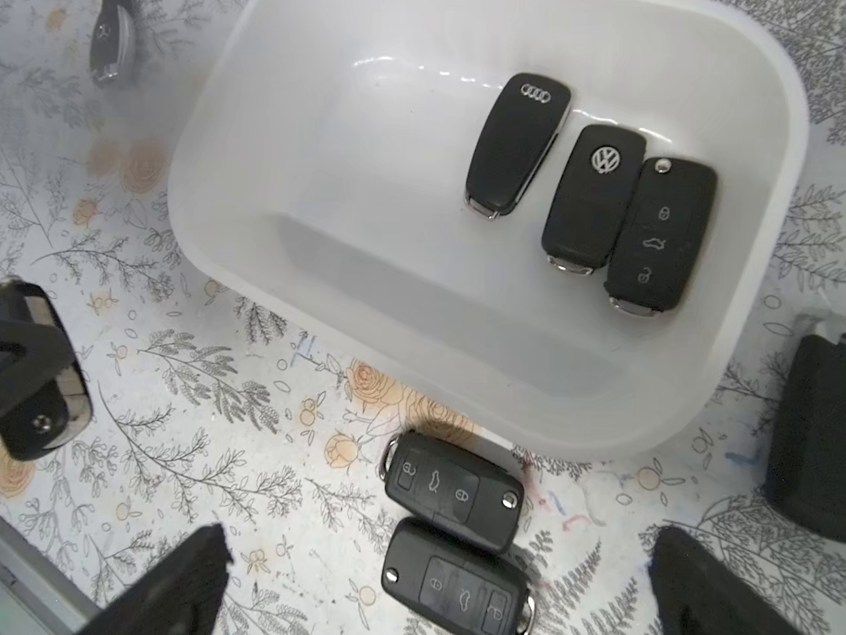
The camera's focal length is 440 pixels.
[INFO] the larger black fob forward distance from tips along the gripper's pointing direction: 6.6 cm
[INFO] the held key distance (gripper tips): 16.4 cm
[INFO] the larger black fob horizontal offset from tool tip: right 15.3 cm
